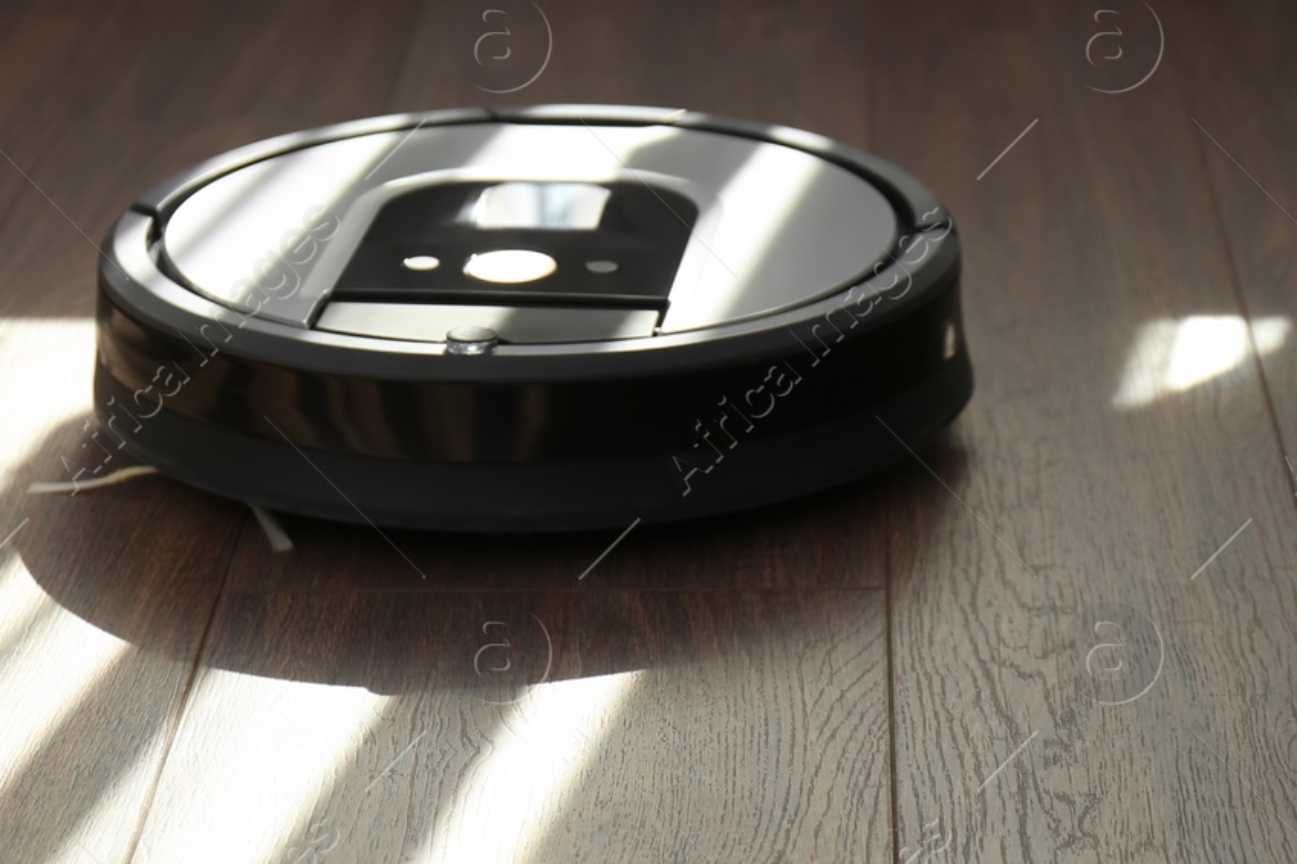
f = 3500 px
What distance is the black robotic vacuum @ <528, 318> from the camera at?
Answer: Approx. 140.5 cm
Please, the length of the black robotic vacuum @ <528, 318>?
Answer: Approx. 34.5 cm
